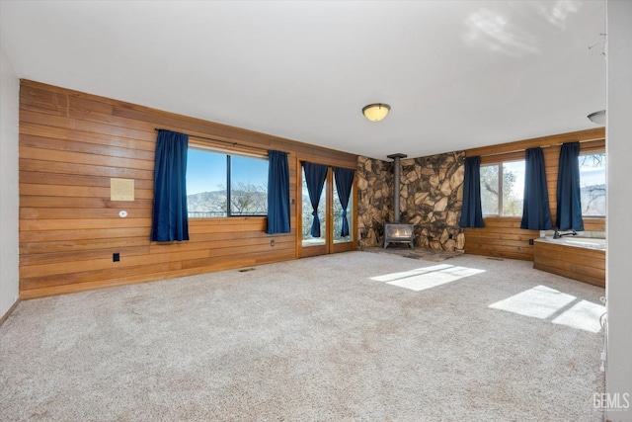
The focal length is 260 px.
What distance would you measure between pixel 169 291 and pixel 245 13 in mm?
3099

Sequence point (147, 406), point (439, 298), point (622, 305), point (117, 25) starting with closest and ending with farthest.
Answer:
point (622, 305), point (147, 406), point (117, 25), point (439, 298)

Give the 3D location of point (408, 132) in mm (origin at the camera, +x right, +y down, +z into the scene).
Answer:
(1735, -1466, 4809)

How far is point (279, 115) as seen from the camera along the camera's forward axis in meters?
3.93

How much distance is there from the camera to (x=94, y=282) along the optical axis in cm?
327

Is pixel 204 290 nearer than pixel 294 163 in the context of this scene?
Yes

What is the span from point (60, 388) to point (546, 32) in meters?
4.13

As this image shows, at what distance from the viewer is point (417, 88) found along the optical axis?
120 inches

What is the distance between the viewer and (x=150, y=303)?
276cm

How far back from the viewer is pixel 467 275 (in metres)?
4.03

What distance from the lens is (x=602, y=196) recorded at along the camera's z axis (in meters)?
4.61

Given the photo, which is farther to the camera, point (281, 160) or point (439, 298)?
point (281, 160)

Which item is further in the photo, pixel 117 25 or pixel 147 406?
pixel 117 25

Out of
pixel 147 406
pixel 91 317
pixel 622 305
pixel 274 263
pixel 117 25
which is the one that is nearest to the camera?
pixel 622 305

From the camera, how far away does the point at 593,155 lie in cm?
464

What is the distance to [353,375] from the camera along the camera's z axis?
5.14ft

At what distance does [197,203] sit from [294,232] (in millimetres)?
1988

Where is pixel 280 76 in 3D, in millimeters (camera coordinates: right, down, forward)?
(-381, -1459, 2781)

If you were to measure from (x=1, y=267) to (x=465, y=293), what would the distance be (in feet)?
15.8

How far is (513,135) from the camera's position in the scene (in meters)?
4.95

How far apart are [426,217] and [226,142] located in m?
5.25

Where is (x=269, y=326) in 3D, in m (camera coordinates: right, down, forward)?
(-0.41, 1.01, 2.23)

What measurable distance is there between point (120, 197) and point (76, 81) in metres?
1.40
